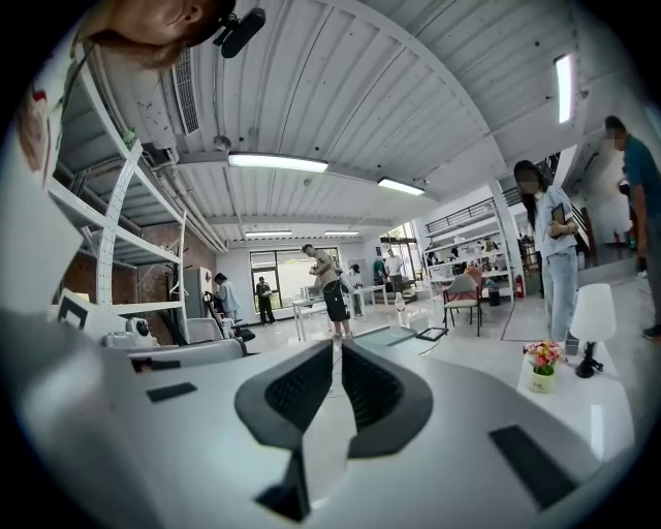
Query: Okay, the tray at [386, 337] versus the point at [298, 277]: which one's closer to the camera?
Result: The tray at [386, 337]
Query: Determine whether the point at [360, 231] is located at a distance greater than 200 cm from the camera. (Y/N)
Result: Y
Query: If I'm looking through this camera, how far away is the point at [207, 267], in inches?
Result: ~141.7 in
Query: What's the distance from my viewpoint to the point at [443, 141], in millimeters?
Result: ~1833 mm
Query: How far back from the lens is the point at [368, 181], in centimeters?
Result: ~256.1 cm
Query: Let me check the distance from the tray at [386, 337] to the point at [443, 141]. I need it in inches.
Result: ~117.4 in
